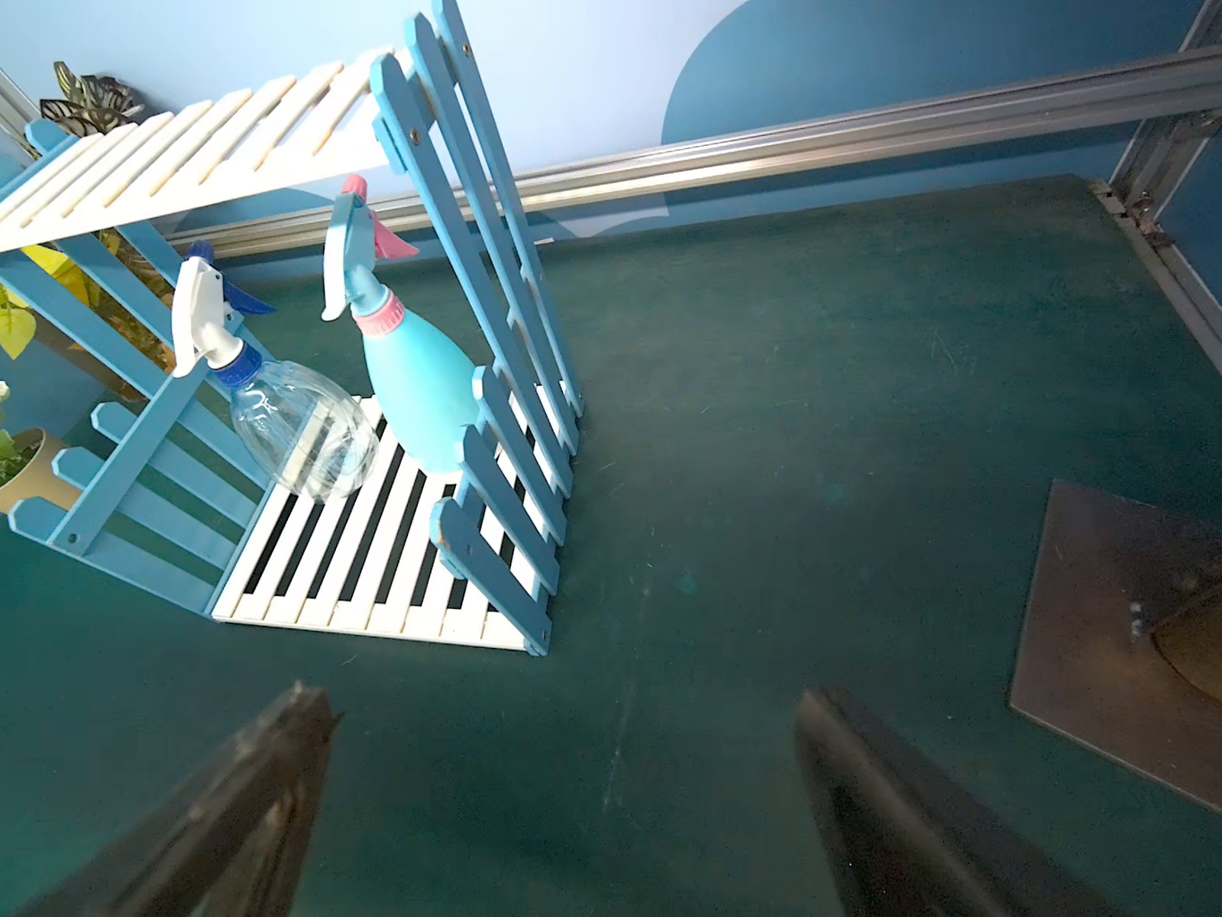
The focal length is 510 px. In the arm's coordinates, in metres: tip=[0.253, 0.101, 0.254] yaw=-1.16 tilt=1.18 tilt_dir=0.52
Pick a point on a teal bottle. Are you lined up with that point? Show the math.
Teal bottle: at (418, 364)
Going straight down, the gripper lands at: (674, 846)
Error right in the picture ≈ -0.134 m
Error up in the picture ≈ 0.254 m
Picture right, in the arm's axes = (cos(yaw), sin(yaw)) = (cos(-1.16), sin(-1.16)) = (0.399, -0.917)
Picture up, in the arm's axes = (-sin(yaw), cos(yaw)) = (0.917, 0.399)
Move = error right × picture right + error up × picture up = -0.134 × (0.399, -0.917) + 0.254 × (0.917, 0.399) = (0.179, 0.224) m
Goal = tip + move = (0.253, 0.101) + (0.179, 0.224) = (0.432, 0.325) m
Length of the move = √(0.179² + 0.224²) = 0.287 m
Lined up (within 0.02 m)? 0.287 ≥ 0.02, so no
